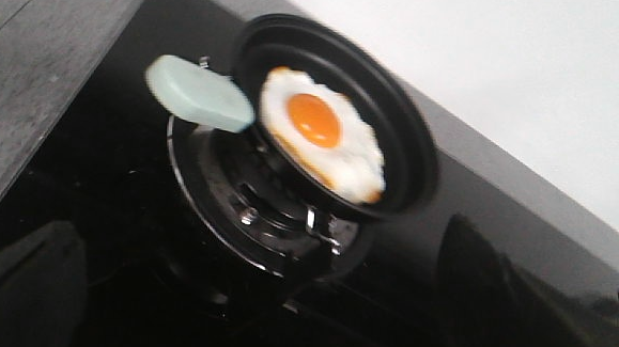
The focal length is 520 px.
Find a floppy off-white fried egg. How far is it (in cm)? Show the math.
Location: (315, 124)
Endpoints: (266, 78), (384, 187)
Span in pixels = sqrt((384 - 266)**2 + (187 - 78)**2) = 161 px
Real span ~ 10.6 cm
Distance = focal length * real span / span in pixels = 520 * 10.6 / 161 = 34.2 cm
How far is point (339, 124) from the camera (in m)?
0.35
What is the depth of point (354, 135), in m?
0.36
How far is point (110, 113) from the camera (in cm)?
34.3
